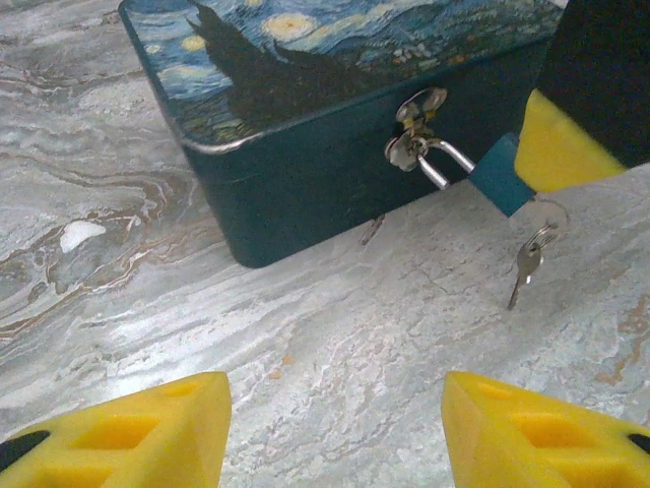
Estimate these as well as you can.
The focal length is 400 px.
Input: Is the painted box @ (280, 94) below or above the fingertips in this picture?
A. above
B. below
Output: A
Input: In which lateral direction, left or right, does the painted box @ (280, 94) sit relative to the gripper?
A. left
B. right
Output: A
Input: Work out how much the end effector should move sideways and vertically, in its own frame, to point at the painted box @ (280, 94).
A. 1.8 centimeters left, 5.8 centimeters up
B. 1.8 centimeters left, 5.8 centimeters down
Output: A
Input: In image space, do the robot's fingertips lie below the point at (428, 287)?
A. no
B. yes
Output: B
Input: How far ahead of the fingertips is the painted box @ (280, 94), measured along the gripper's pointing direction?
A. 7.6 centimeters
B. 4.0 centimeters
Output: A
